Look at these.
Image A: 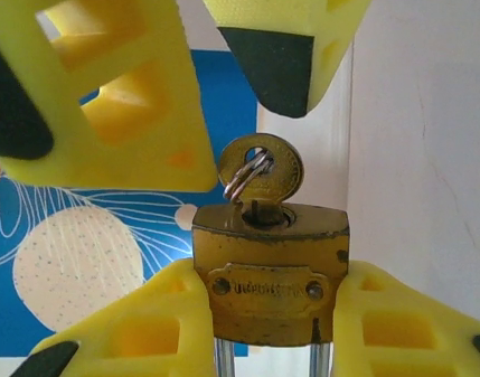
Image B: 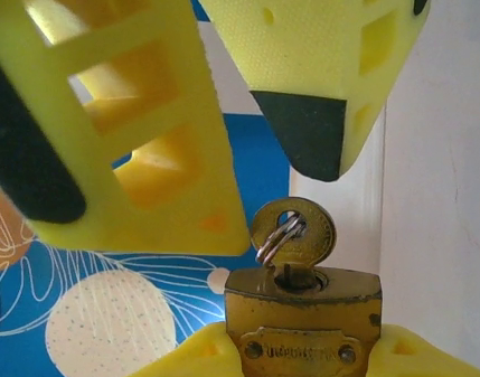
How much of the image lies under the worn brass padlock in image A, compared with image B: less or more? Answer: More.
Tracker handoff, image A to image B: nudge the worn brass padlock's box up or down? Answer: Down.
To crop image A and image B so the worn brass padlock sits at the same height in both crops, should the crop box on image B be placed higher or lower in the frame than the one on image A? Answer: Lower.
